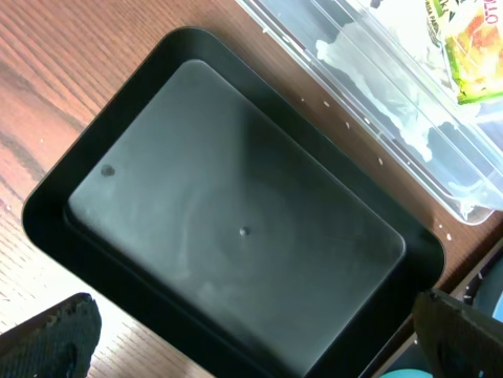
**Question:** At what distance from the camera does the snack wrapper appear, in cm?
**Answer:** 24 cm

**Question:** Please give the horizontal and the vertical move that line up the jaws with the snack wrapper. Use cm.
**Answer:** 16 cm right, 7 cm up

